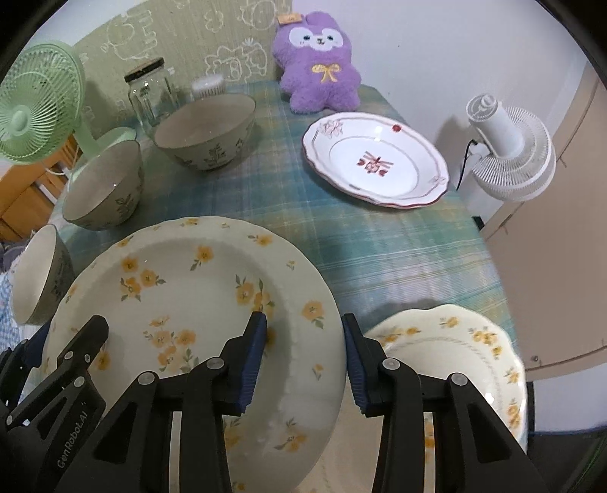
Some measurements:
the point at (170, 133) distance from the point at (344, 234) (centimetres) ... 23.7
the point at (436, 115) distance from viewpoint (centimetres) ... 47.9
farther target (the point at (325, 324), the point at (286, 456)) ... point at (325, 324)
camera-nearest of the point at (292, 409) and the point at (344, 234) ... point at (292, 409)
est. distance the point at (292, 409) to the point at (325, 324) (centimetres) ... 4.3
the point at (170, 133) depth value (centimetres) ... 22.0
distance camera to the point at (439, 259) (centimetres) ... 20.7
